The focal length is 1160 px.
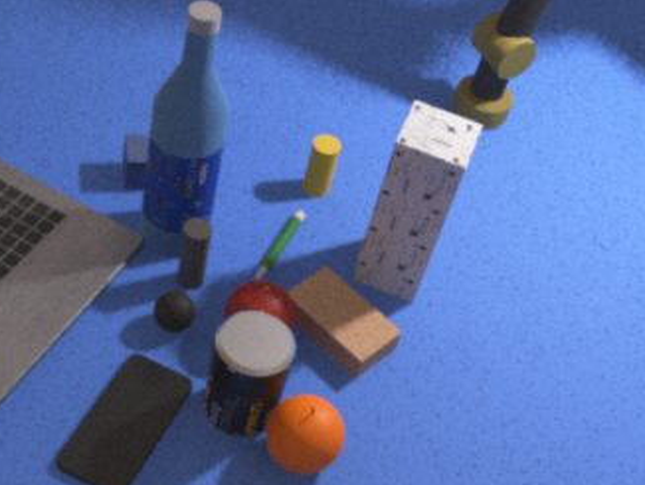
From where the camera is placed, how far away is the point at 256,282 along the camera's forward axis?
116.6 centimetres

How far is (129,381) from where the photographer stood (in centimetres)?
112.1

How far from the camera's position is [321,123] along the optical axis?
1.440m

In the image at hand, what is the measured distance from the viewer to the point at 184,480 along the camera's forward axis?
3.511ft

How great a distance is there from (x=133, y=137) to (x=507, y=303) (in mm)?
457

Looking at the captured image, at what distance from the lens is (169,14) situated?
152.8cm

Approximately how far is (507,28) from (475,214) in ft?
0.747

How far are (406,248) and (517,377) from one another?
0.180m

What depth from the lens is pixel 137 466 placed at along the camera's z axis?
106.1 centimetres

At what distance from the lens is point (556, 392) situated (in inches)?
48.22

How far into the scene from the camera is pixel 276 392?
107.1cm

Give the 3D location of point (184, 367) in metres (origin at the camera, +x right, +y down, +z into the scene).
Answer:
(-0.138, 0.125, 1.155)

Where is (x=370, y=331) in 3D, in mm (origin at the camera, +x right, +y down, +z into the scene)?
(50, 92, 1193)

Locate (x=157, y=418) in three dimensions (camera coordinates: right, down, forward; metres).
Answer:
(-0.157, 0.168, 1.099)

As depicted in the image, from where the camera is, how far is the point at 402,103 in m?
1.495
